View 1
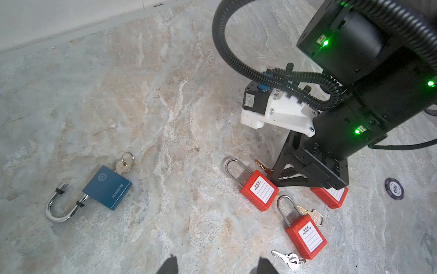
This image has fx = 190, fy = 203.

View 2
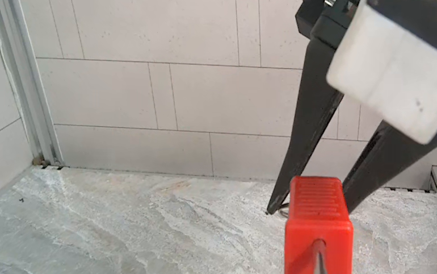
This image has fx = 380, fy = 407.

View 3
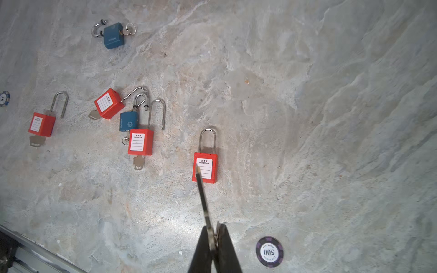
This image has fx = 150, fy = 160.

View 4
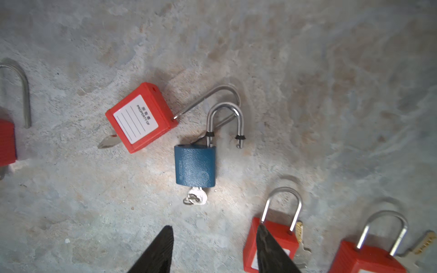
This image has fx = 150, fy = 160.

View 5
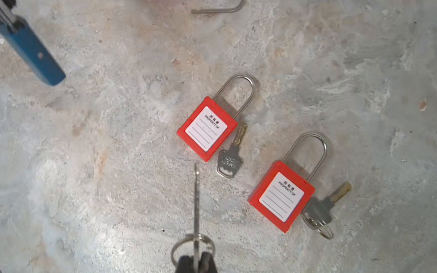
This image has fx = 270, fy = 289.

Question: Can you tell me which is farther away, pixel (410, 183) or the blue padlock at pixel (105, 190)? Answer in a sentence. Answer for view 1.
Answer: Comparing the blue padlock at pixel (105, 190) and pixel (410, 183), the more distant object is pixel (410, 183).

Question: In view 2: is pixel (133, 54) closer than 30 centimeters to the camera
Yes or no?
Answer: no

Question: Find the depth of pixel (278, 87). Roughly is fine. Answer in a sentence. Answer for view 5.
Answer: The estimated depth of pixel (278, 87) from the camera is 28 centimeters.

